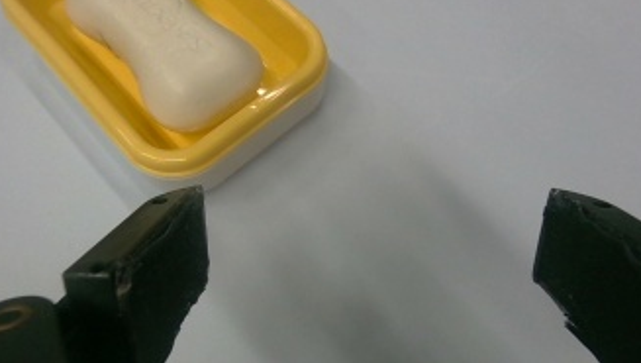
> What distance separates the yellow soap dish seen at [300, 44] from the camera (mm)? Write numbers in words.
One hundred eighty-eight millimetres.
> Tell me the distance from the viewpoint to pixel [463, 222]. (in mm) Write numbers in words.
One hundred ninety-three millimetres.
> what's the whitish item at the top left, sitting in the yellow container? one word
Soap
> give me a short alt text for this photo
A bar of soap in a yellow dish on a pale surface, with dark gripper fingers at the bottom corners.
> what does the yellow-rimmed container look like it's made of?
Glossy plastic
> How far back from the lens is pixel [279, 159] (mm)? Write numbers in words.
One hundred ninety-nine millimetres.
